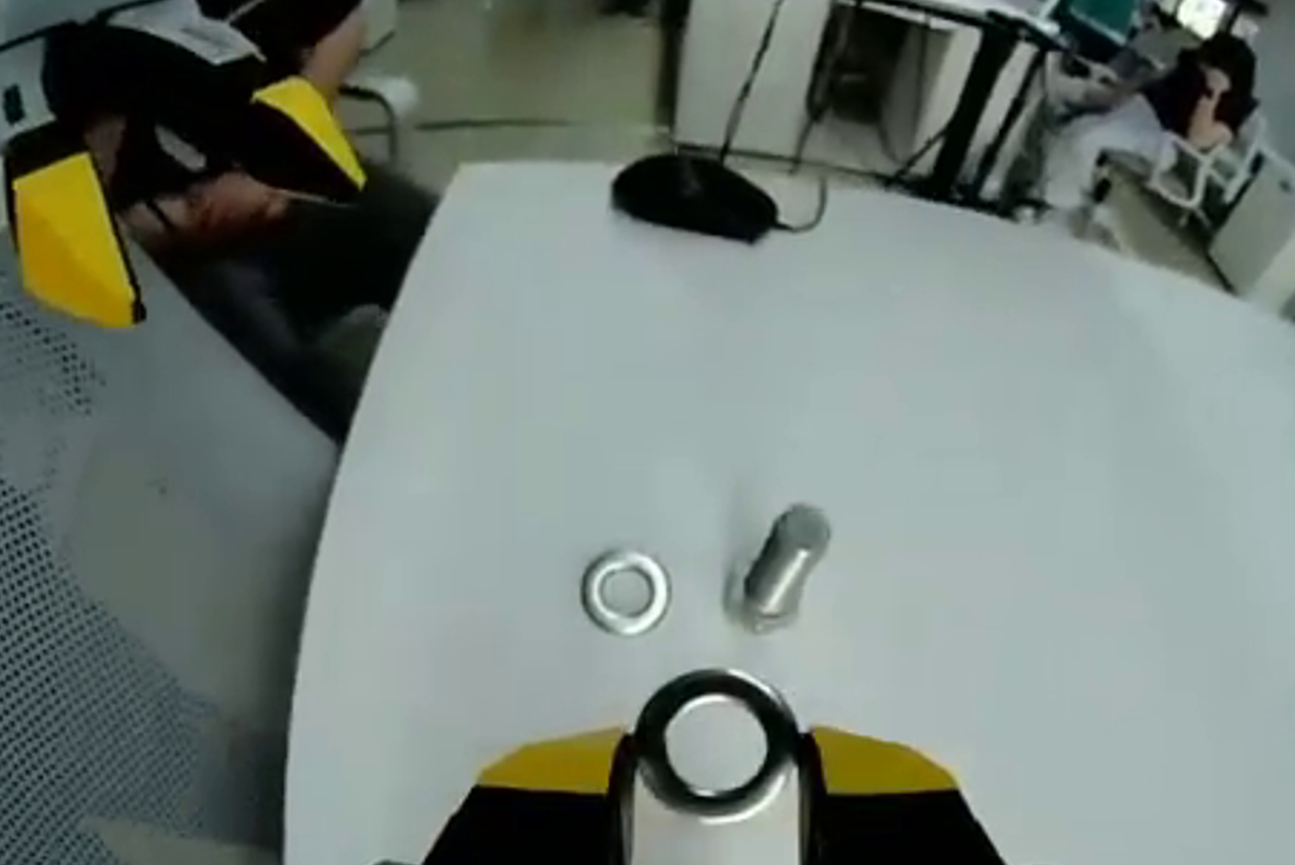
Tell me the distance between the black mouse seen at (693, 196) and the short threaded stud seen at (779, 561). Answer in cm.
26.4 centimeters
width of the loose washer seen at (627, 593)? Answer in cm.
3.7 centimeters
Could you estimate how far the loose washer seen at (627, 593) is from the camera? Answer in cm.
24.6 centimeters
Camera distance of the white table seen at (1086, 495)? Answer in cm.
30.8 centimeters
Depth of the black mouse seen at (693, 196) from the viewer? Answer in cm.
36.7 centimeters
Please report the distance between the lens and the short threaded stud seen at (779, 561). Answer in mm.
204 millimeters
